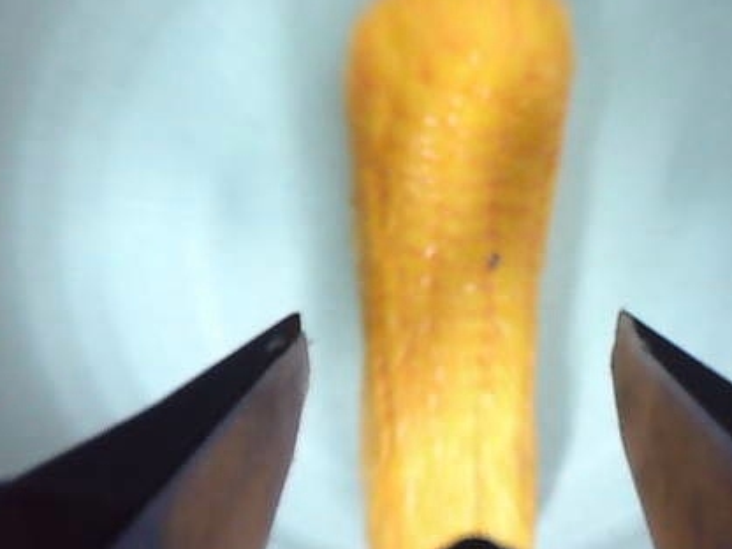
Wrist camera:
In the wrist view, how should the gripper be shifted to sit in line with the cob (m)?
left: 0.001 meters, then up: 0.005 meters

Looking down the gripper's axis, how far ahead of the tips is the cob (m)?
0.006 meters

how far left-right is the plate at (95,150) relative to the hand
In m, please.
left: 0.074 meters

